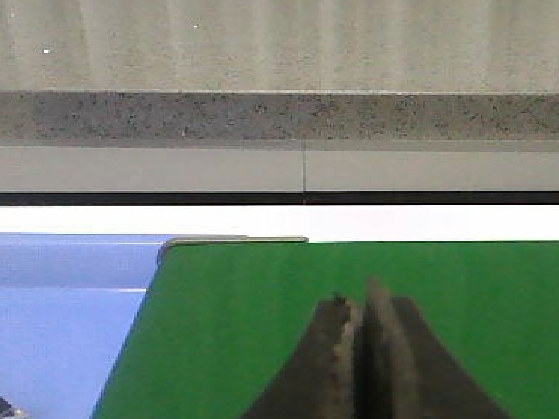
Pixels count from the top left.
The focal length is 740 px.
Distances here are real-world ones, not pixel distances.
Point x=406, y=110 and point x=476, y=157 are 0.07 meters apart.
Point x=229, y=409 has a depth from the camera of 0.29 meters.
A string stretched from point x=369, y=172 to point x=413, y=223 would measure 0.06 meters.
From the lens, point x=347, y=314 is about 0.10 meters away.
